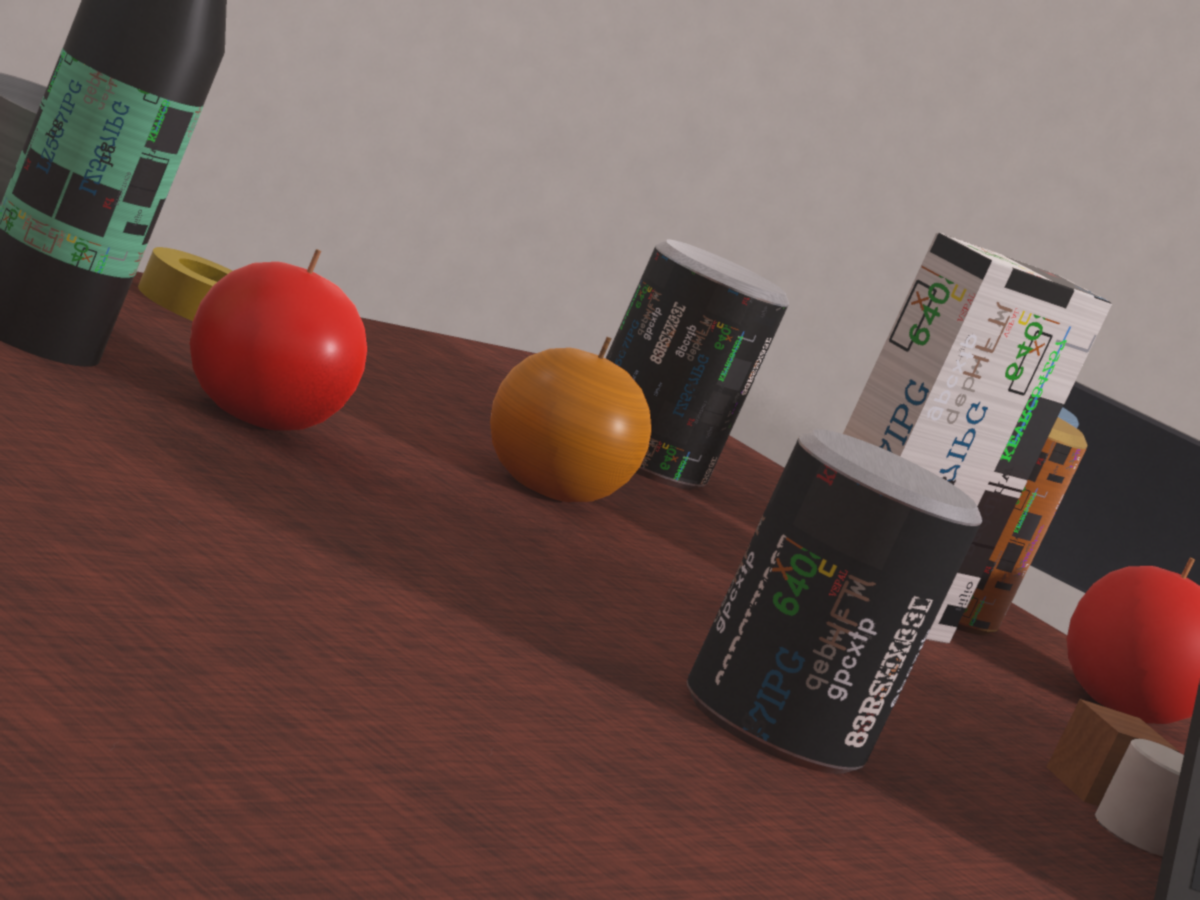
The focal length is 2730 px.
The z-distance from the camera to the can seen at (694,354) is 135.8 centimeters.
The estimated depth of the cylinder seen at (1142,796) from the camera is 108.9 centimeters.
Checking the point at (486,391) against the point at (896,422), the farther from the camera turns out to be the point at (486,391).
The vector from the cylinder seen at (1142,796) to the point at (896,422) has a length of 22.0 centimeters.
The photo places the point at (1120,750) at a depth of 112.4 centimeters.
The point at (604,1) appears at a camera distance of 394.0 centimeters.
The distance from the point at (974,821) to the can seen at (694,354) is 39.0 centimeters.
